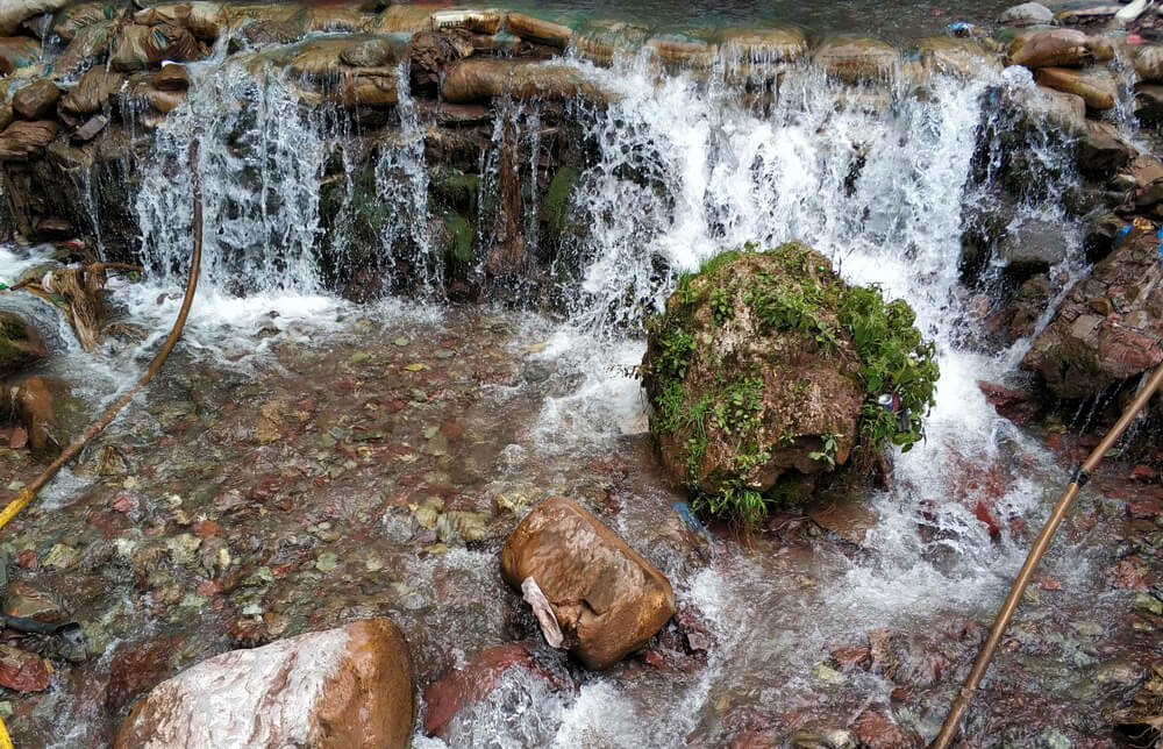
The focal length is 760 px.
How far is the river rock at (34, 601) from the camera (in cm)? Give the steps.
Opposite edges: (4, 602), (65, 613)
Actual size ~ 32.3 cm
Size in the image = sqrt((65 - 4)**2 + (613 - 602)**2) = 62 px
Depth = focal length * actual size / size in the image = 760 * 32.3 / 62 = 395.9 cm
